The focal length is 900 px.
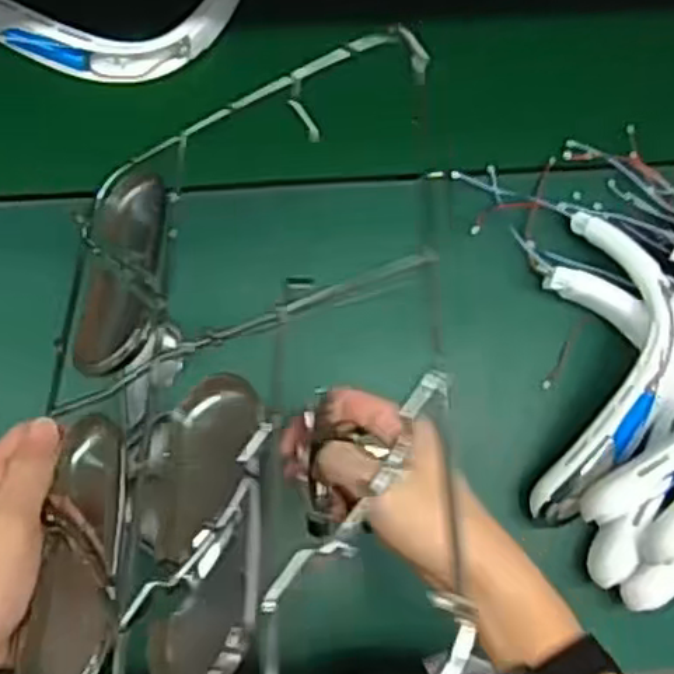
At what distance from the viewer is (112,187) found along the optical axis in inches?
21.27

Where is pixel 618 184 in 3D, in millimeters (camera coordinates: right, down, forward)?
(228, -126, 754)

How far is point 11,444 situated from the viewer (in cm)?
44.9

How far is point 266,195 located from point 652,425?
1.134 ft

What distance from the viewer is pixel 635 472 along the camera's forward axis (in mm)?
638

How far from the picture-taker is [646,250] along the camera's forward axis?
70.5 cm

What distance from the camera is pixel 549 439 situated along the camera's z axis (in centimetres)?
71.5

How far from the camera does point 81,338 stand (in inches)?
19.07

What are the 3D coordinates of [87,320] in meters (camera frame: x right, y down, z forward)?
(-0.141, -0.010, 0.496)

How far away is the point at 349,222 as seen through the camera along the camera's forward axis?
2.433 feet

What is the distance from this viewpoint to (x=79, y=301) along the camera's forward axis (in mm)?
510

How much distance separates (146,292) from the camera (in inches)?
19.05

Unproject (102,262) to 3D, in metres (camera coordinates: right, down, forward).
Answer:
(-0.139, -0.044, 0.520)

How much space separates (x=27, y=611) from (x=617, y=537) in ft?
1.441
